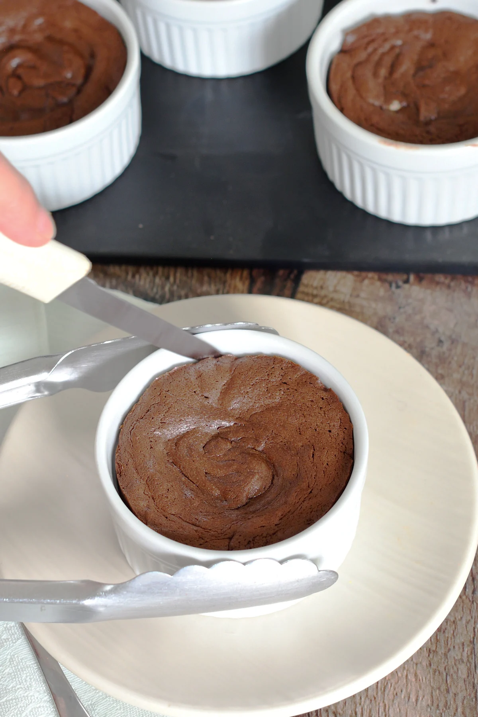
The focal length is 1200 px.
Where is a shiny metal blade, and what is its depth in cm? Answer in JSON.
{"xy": [134, 320], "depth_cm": 40.5}
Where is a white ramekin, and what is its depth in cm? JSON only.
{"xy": [181, 555], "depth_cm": 37.7}
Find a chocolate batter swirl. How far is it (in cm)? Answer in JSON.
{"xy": [234, 452], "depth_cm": 41.3}
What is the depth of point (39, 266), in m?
0.35
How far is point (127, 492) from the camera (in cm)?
40.0
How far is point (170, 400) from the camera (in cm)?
42.5
